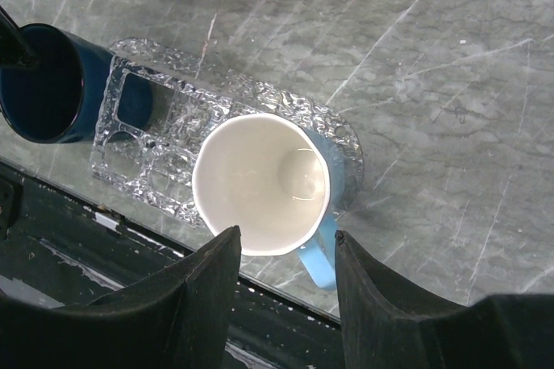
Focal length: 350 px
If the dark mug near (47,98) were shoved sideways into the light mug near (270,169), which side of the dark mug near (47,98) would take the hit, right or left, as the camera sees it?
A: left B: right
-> B
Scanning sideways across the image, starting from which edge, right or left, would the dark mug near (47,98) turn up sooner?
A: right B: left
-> B
